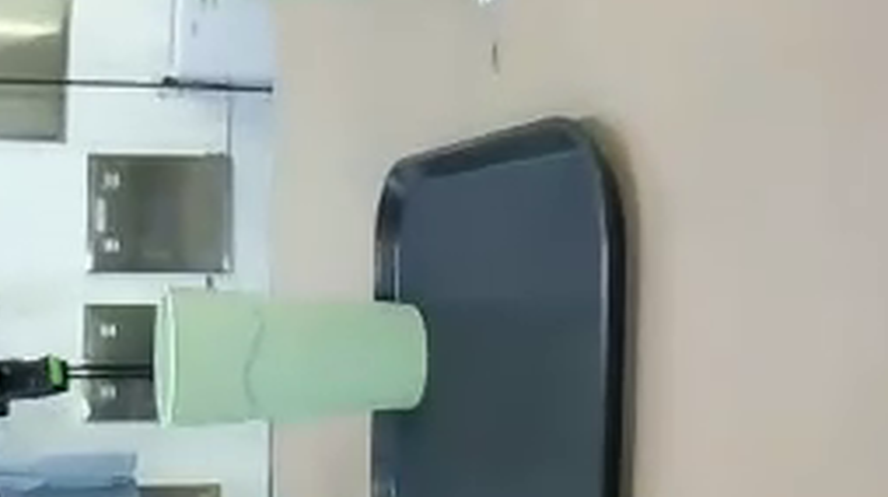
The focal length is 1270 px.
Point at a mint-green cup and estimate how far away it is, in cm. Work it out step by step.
Position in the image: (235, 351)
Opposite edges: (155, 357), (424, 357)
Size in the image = 424 - 155 = 269 px
True size ~ 16.2 cm
Depth = focal length * true size / size in the image = 1270 * 16.2 / 269 = 76.5 cm
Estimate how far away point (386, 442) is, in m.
0.84
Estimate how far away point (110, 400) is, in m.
4.37
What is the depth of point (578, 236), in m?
0.55
